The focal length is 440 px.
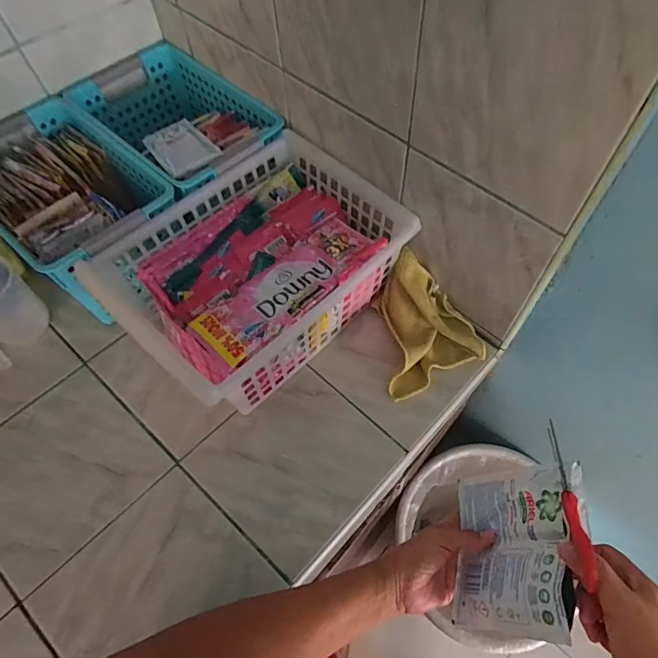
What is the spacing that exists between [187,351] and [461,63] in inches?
16.82

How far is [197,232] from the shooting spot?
0.613m

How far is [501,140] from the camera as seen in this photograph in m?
0.412

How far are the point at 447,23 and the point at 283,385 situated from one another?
41.8 cm

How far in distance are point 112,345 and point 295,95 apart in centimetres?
41.2

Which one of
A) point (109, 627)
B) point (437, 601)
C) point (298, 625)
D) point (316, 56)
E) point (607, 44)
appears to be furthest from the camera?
point (316, 56)

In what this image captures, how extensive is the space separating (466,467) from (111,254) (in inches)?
25.25

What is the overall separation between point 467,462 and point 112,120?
0.812 metres

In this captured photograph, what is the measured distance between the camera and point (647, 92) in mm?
301

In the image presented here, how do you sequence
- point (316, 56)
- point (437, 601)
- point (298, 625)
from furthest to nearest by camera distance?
point (316, 56) → point (437, 601) → point (298, 625)

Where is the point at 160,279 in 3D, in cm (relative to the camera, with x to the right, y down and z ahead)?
(-21.4, -6.0, 60.0)

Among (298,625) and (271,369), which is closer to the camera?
(298,625)

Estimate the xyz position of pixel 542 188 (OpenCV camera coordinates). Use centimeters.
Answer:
(20.4, -13.2, 40.8)

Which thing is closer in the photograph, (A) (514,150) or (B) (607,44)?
(B) (607,44)

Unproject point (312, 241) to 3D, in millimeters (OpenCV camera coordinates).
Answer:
(-19, -112, 594)

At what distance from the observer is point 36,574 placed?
46.6 centimetres

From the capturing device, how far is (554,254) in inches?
17.36

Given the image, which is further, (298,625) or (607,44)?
(298,625)

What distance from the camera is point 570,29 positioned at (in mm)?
316

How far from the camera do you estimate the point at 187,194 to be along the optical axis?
23.78 inches

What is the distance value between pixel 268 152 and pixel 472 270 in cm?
32.7

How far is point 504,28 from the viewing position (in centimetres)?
35.2

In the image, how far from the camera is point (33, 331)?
610 millimetres
